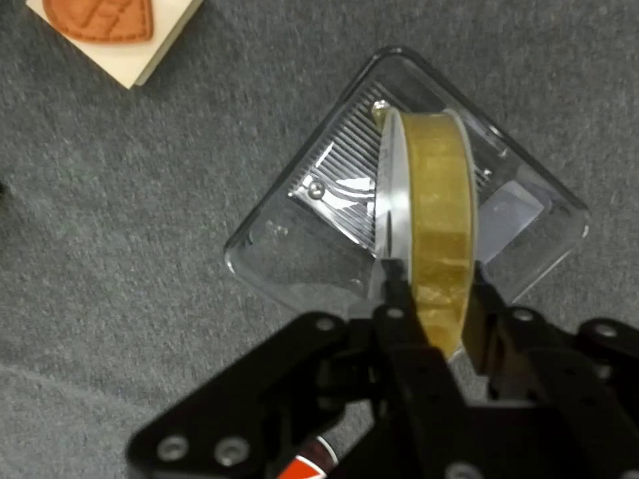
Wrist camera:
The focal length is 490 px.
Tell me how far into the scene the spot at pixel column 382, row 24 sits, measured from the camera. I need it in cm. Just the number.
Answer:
21.7
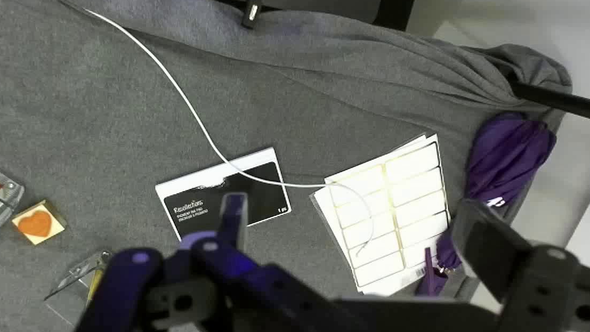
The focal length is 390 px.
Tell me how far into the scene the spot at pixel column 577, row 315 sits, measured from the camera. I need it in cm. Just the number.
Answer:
11.7
